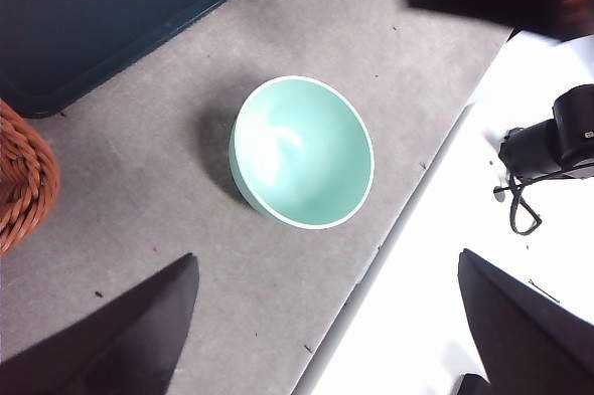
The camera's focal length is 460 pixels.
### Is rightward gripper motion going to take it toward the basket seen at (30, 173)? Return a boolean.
false

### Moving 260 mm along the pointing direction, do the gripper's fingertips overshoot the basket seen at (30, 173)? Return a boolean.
true

